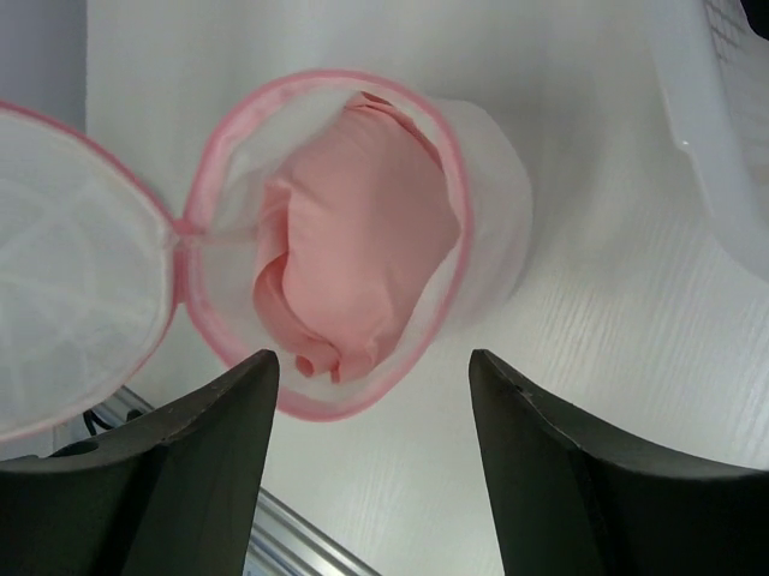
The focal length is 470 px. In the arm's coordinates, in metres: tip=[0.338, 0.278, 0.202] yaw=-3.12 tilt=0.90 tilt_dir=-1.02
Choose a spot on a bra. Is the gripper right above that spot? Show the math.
Bra: pixel (355, 240)
Spot straight below the gripper: (530, 292)
Error right in the image ~ -0.069 m
Error up in the image ~ 0.034 m
Image right, in the arm's axes = (cos(yaw), sin(yaw)) = (cos(-3.12), sin(-3.12)) = (-1.000, -0.022)
Image up, in the arm's axes = (-sin(yaw), cos(yaw)) = (0.022, -1.000)
Move = error right * image right + error up * image up = -0.069 * (-1.000, -0.022) + 0.034 * (0.022, -1.000) = (0.070, -0.032) m
New position = tip + move = (0.338, 0.278) + (0.070, -0.032) = (0.408, 0.246) m
Distance to move = sqrt(0.070**2 + (-0.032)**2) = 0.077 m
Lined up (within 0.02 m)? 0.077 >= 0.02, so no
